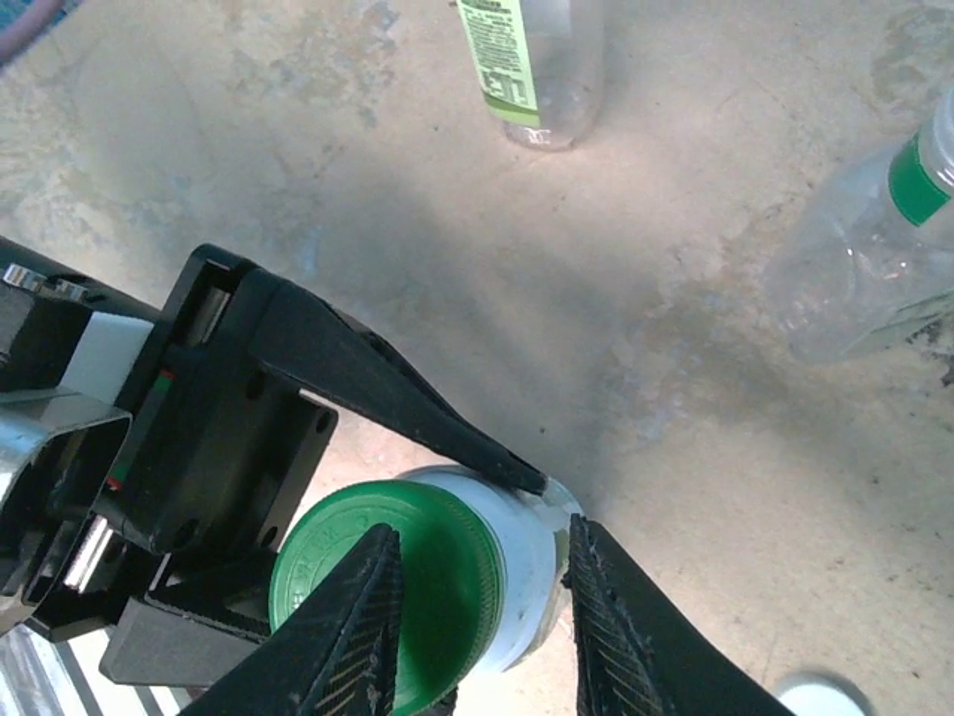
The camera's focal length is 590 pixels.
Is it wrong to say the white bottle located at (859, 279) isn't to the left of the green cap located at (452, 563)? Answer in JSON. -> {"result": "no"}
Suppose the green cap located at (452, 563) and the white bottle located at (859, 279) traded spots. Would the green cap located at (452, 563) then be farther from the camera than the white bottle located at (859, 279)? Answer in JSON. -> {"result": "yes"}
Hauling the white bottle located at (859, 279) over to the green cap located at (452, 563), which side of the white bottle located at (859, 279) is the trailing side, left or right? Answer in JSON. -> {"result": "right"}
